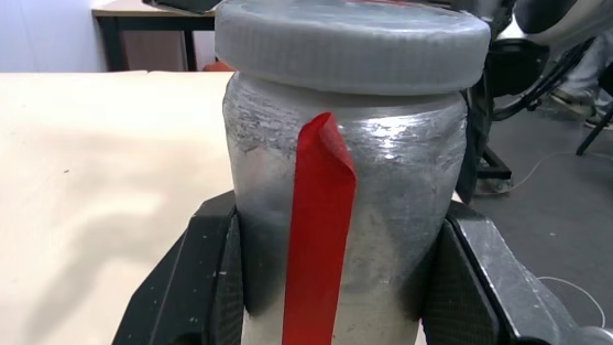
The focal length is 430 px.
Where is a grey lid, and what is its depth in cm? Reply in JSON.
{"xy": [324, 43], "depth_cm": 6.1}
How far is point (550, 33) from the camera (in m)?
0.339
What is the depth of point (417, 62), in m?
0.062
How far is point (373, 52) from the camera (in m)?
0.061
